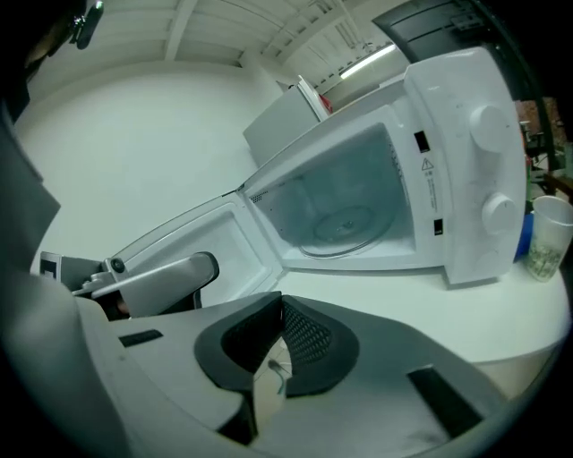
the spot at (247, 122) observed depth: 98 cm
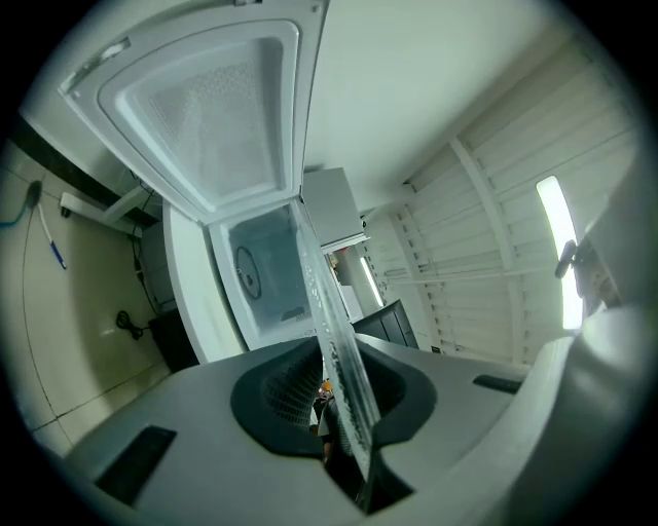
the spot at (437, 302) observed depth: 232 cm
